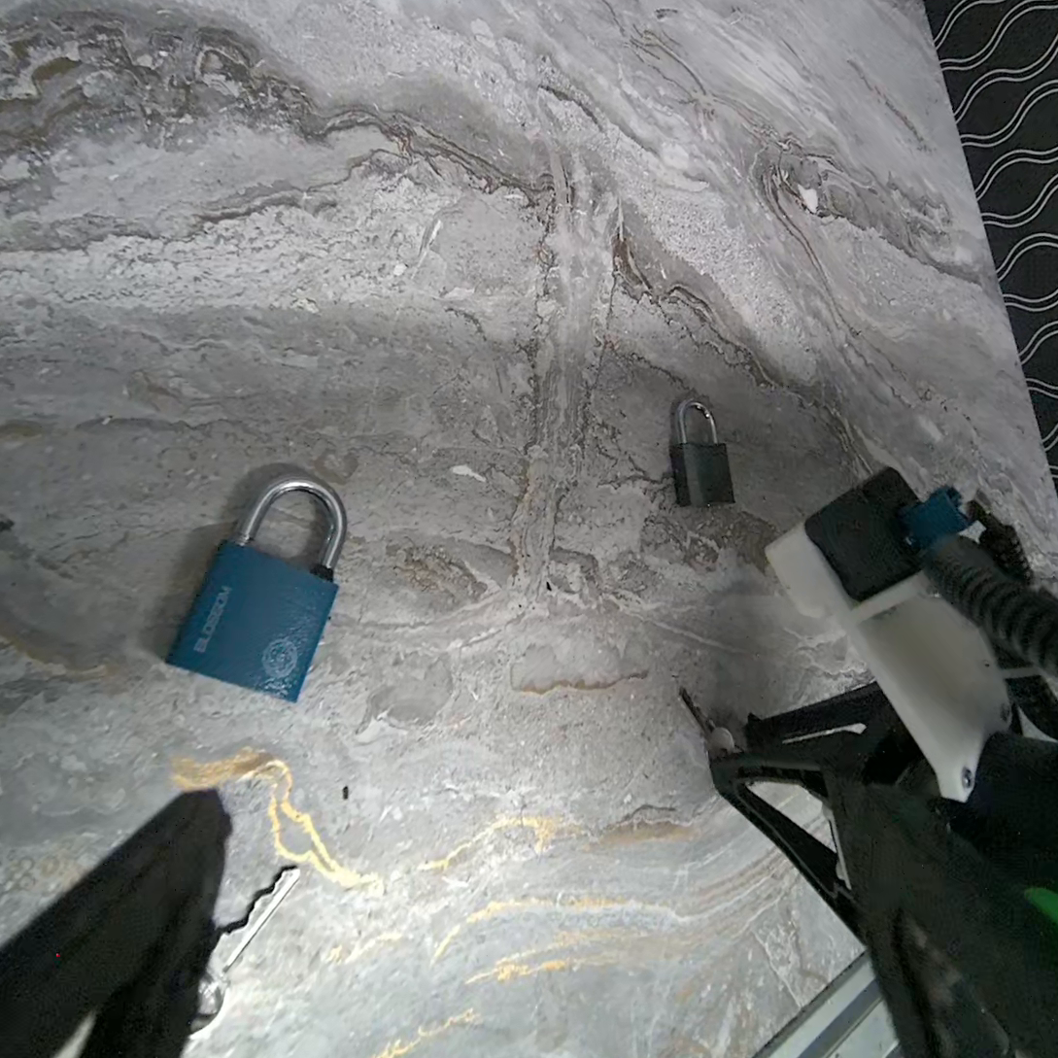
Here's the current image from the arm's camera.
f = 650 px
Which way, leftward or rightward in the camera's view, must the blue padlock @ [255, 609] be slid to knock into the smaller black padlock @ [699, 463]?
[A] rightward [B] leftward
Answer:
A
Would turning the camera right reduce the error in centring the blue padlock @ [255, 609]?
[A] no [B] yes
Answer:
A
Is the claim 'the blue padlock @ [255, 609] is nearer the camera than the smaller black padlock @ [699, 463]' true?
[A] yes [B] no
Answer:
A
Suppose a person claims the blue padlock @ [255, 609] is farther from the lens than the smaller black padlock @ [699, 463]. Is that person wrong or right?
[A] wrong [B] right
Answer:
A
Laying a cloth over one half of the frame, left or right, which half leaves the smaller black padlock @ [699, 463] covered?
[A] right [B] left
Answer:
A
